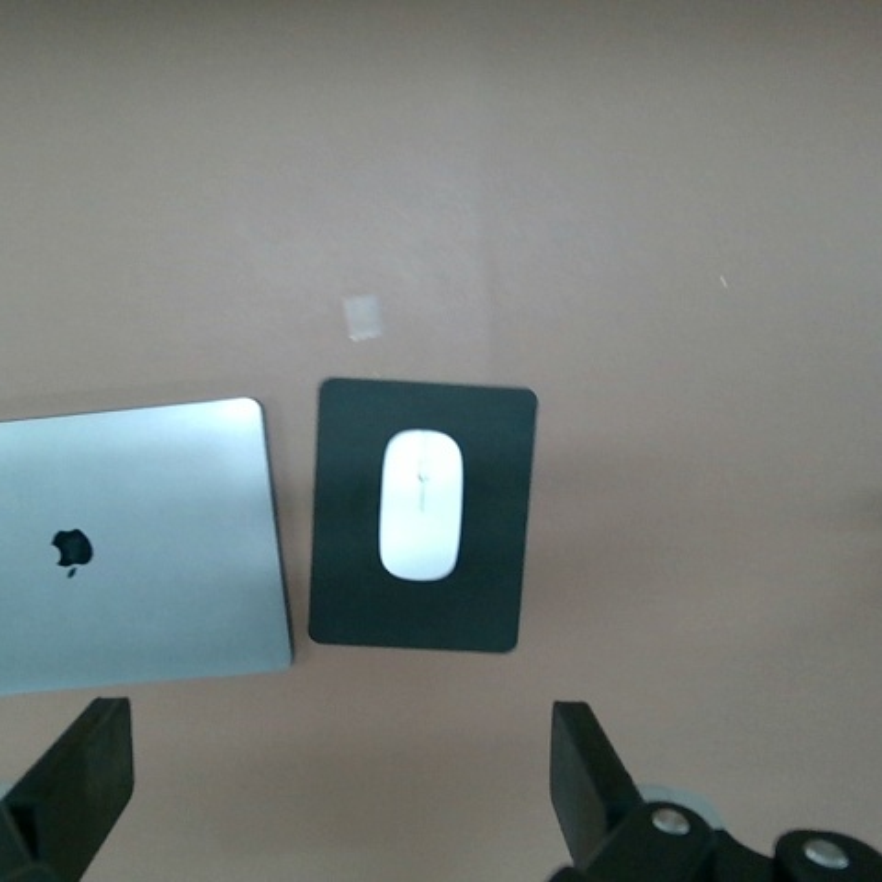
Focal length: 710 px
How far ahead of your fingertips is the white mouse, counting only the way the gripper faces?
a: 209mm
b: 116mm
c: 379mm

c

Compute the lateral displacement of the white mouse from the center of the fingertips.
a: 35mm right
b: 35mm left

a

